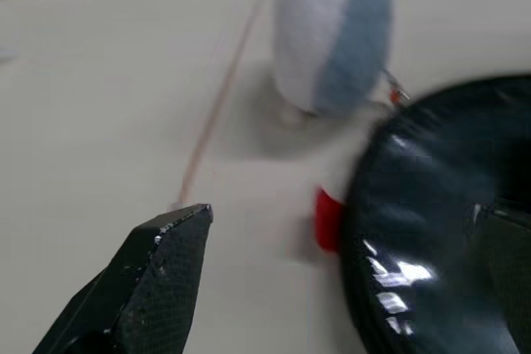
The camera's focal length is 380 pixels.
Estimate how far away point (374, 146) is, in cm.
17.8
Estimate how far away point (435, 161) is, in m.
0.17
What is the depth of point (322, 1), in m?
0.17
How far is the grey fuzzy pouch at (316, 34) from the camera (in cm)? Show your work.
True size ≈ 5.6 cm
Opposite edges: (273, 34), (390, 34)
Size in the image = 390 − 273 = 117 px
Depth = focal length × true size ÷ size in the image = 380 × 5.6 ÷ 117 = 18.2 cm
